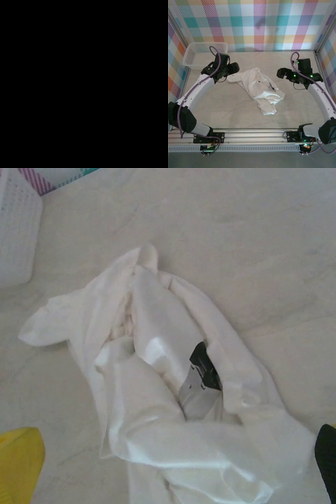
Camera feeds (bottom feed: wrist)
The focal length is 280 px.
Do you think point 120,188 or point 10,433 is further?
point 120,188

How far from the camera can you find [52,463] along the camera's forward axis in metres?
0.434

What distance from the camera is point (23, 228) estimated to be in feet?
1.737

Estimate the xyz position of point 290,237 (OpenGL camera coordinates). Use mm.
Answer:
(143, 114, -314)

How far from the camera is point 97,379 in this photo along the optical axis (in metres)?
0.359

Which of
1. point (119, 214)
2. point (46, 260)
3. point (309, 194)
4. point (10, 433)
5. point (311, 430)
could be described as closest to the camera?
point (10, 433)

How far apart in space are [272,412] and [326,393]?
56mm

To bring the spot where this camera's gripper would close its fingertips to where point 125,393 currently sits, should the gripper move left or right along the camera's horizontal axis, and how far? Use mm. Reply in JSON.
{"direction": "left", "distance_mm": 51}

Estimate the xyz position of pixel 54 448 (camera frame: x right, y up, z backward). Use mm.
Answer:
(-180, -179, -438)

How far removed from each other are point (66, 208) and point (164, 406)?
468mm

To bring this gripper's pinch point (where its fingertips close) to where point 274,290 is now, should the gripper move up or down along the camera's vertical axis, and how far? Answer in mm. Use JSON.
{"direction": "up", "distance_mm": 87}

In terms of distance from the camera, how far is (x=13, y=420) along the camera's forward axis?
1.660 ft

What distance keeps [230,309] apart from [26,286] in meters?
0.439

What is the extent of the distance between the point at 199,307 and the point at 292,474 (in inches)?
7.99

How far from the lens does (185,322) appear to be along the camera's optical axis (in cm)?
32.4

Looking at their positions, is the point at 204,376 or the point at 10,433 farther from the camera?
the point at 204,376

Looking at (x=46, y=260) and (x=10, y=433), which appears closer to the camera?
(x=10, y=433)

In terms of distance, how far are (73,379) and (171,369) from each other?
0.722 ft

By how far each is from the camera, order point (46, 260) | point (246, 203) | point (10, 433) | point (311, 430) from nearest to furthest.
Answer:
point (10, 433), point (311, 430), point (246, 203), point (46, 260)

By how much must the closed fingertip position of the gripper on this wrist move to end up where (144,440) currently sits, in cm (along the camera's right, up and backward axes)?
(-2.8, -7.1, -18.5)

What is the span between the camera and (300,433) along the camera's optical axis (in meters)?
0.258

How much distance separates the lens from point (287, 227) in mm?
318

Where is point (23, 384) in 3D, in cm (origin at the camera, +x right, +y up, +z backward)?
(-26.4, -8.8, -50.9)

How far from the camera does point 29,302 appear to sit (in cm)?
55.2

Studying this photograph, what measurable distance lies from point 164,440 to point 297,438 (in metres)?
0.128

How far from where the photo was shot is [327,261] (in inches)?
11.36

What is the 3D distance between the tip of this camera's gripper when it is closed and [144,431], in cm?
20.1
